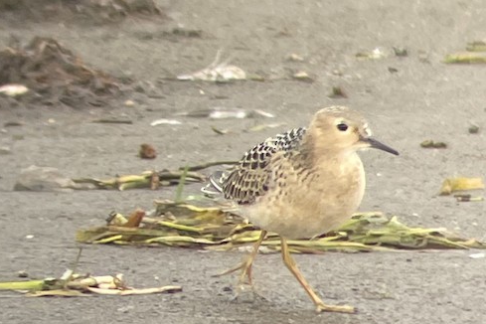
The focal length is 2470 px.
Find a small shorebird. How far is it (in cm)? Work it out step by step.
Position in the image: (300, 187)
Edges: (238, 287), (355, 112)
Size in the image = sqrt((355 - 238)^2 + (287 - 112)^2) = 211 px
Actual size: about 14.5 cm
Depth = focal length * actual size / size in the image = 2470 * 14.5 / 211 = 169.7 cm
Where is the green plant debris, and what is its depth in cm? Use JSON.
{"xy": [242, 231], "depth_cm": 191.8}
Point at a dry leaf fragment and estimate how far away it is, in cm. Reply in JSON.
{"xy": [59, 285], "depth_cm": 178.4}
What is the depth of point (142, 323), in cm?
170.3
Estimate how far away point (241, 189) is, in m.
1.746
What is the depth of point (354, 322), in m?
1.703
